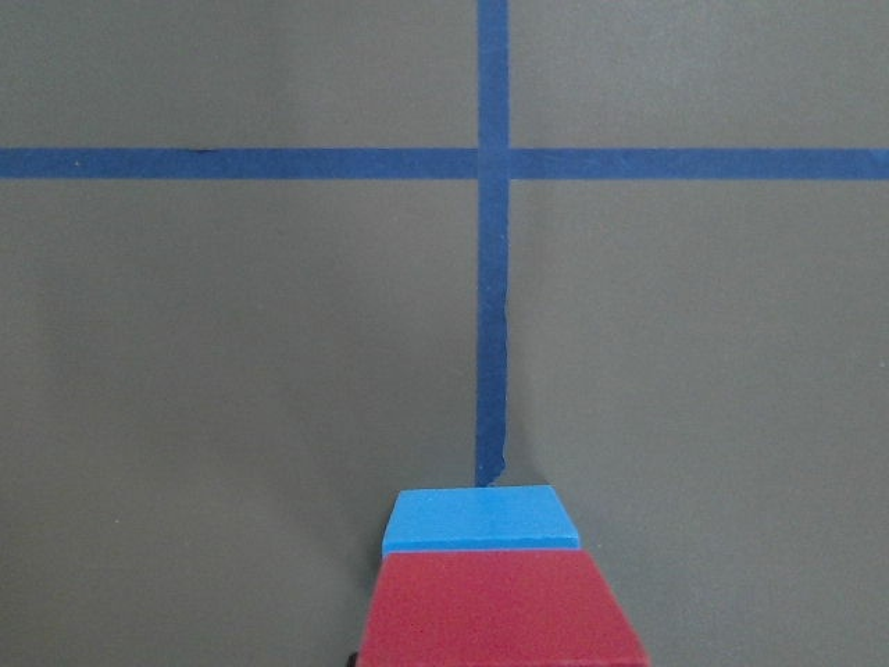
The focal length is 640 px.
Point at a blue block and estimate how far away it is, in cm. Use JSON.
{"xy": [495, 517], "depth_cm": 18.1}
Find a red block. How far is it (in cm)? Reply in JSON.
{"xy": [446, 607], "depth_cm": 13.3}
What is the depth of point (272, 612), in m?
0.214
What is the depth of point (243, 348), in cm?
21.1
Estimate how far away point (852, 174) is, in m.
0.206
